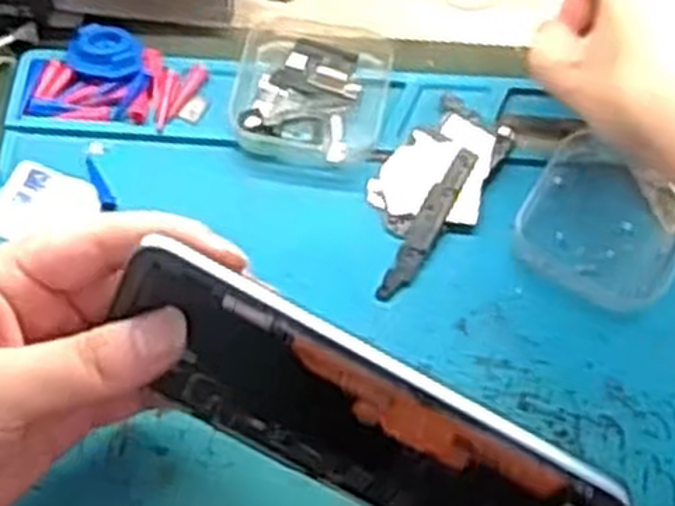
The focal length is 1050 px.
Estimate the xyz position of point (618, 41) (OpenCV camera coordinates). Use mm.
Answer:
(91, -68, 348)

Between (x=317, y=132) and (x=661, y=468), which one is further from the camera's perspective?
(x=317, y=132)

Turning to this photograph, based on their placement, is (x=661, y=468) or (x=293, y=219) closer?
(x=661, y=468)

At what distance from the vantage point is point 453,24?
48.3cm

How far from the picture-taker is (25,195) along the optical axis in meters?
0.438

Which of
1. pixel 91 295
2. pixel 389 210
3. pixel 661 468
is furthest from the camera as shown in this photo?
pixel 389 210

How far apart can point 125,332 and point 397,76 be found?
20.1cm

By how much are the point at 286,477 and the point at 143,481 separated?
0.173 feet

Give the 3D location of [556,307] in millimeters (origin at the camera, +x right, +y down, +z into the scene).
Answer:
(85, 21, 415)

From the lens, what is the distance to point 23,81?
17.95 inches

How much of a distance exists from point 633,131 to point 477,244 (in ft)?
0.328

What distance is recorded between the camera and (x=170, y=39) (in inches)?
18.28

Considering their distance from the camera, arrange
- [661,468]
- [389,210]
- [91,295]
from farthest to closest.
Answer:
[389,210] > [661,468] > [91,295]

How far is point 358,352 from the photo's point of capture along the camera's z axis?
12.04 inches

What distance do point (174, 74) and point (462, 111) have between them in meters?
0.124

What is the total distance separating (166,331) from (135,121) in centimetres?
16.3

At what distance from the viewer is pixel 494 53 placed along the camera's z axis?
1.527 feet

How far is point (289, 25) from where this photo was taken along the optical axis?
0.465 meters

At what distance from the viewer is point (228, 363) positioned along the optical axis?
1.119ft

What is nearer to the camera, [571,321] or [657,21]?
[657,21]

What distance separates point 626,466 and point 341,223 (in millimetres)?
144

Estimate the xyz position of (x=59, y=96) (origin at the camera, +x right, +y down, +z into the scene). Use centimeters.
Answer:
(-11.9, -6.8, 45.2)

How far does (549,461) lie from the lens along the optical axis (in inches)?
12.25
